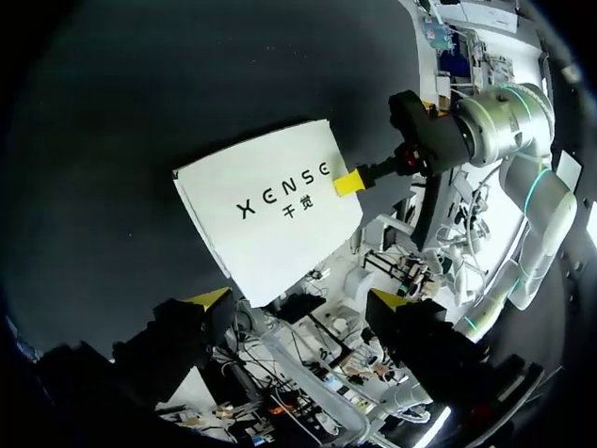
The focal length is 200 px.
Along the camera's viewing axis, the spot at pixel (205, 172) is 162 millimetres out.
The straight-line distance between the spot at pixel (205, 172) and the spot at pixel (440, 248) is 2092 millimetres.
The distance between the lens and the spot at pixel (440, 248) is 1602 millimetres.
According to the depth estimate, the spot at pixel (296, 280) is 219 millimetres from the camera.
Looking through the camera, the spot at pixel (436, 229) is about 1387 millimetres away.
